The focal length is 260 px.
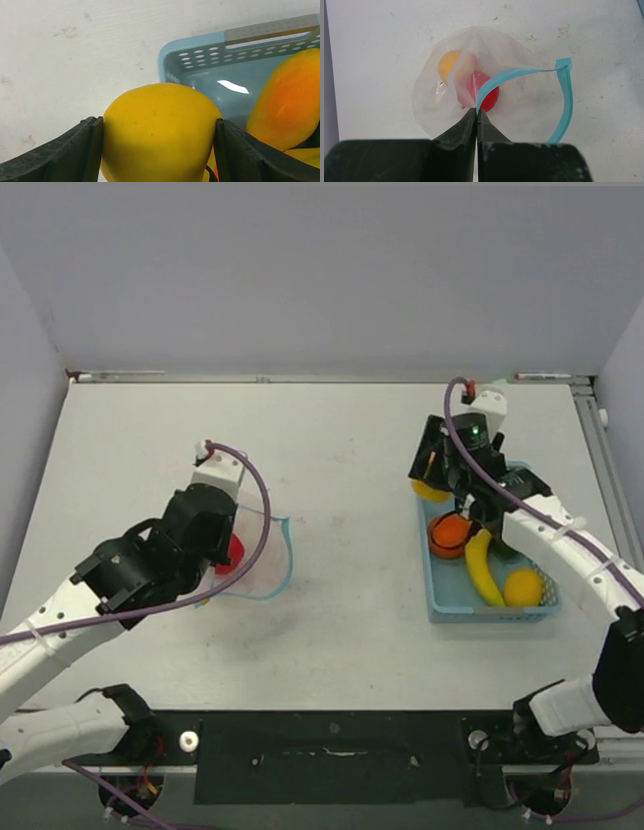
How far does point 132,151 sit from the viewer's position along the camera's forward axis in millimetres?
126

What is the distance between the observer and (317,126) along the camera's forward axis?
0.807ft

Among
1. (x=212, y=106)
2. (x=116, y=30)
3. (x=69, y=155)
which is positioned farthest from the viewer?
(x=116, y=30)

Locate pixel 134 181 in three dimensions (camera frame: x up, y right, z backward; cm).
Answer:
(-4.4, -1.3, -12.7)

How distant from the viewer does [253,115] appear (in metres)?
0.259

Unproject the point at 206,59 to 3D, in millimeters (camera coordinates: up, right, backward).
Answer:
(34, 51, -284)

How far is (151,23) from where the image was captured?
0.342 metres

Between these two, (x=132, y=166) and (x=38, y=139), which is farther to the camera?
(x=38, y=139)

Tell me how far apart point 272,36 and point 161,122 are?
161mm

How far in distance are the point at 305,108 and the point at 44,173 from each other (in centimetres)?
23.8

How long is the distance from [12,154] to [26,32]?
6.97 inches

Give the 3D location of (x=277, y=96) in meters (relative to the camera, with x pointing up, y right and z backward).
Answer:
(-0.005, 0.113, -0.247)

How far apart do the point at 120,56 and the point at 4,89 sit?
0.183 m

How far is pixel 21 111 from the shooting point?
0.370 meters

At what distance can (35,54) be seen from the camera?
37.5 cm

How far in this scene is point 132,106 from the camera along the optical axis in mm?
137

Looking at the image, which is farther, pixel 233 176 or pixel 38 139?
pixel 38 139

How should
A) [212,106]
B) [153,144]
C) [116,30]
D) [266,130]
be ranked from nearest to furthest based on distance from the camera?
[153,144] → [212,106] → [266,130] → [116,30]

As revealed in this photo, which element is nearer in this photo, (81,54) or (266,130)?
(266,130)

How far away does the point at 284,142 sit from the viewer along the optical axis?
243mm

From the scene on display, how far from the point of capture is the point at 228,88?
0.312 m

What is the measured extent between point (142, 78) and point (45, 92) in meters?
0.141

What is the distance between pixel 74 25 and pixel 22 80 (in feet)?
0.361
